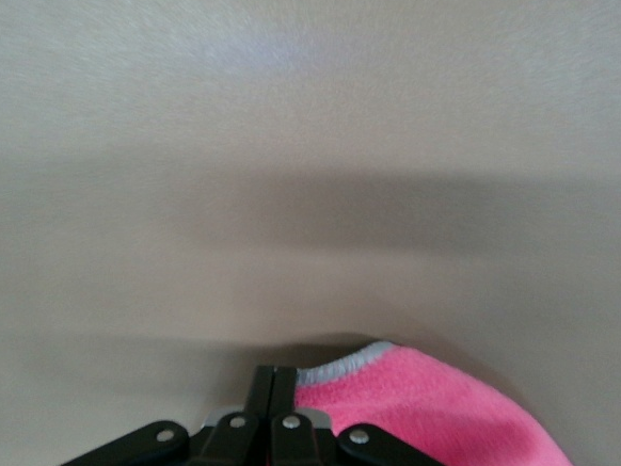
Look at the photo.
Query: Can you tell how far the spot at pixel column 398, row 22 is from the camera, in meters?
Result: 0.141 meters from the camera.
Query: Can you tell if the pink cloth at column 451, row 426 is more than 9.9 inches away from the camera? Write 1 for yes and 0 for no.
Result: 0
